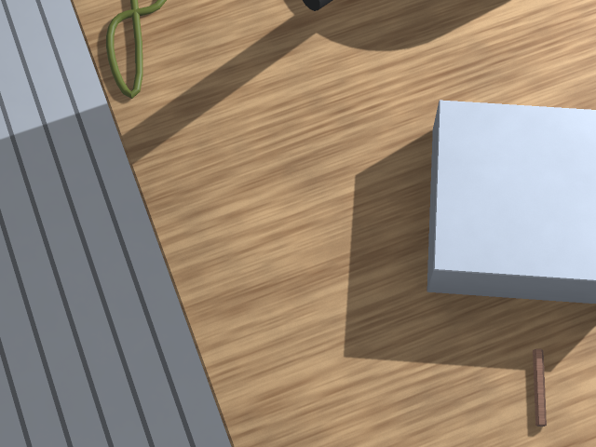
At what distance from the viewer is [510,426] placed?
2.711 feet

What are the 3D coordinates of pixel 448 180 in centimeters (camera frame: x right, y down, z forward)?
(11.5, -3.3, 84.8)

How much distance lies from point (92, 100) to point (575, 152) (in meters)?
1.133

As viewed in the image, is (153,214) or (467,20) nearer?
(153,214)

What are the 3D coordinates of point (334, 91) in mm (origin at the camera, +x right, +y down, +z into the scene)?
(31, -112, 936)

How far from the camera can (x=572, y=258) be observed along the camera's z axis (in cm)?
82.2

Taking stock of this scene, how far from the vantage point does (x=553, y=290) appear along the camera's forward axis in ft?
2.755

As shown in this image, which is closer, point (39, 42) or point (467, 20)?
point (467, 20)

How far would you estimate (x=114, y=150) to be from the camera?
1.796 metres

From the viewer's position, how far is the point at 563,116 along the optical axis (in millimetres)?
867

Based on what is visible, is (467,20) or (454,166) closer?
(454,166)

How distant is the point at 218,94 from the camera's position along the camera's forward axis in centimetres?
93.7

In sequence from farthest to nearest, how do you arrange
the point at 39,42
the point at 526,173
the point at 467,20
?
the point at 39,42 > the point at 467,20 > the point at 526,173

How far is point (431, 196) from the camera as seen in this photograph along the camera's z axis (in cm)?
88.5

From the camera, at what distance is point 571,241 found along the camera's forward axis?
82.7cm

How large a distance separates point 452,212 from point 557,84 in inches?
7.11

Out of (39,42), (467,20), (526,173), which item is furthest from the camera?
(39,42)

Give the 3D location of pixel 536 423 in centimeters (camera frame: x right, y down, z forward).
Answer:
(17.8, 14.9, 82.2)

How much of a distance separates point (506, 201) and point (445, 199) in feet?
0.151

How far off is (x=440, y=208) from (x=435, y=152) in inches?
2.33

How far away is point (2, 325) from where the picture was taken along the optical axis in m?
1.685

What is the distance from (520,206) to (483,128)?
0.071 meters
